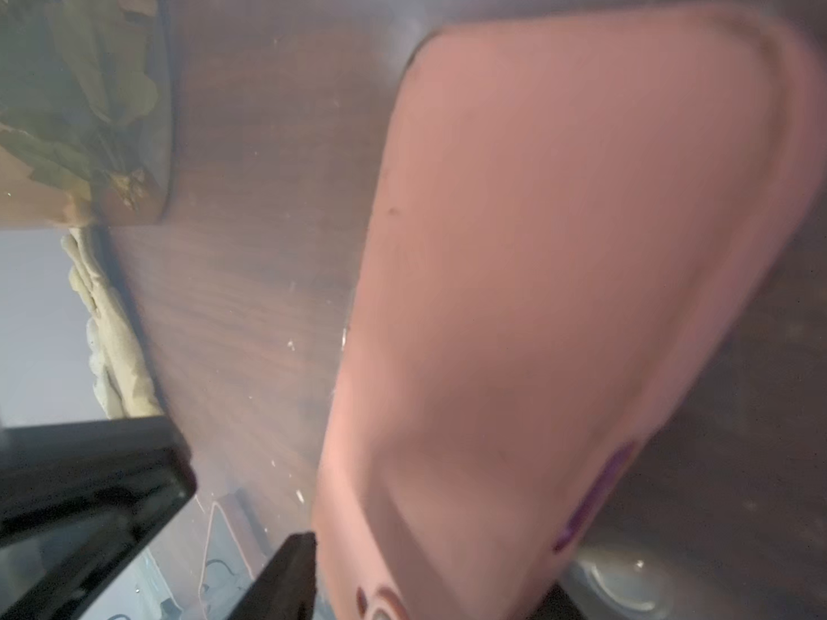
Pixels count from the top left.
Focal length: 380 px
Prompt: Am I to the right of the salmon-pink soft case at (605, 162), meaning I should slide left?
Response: No

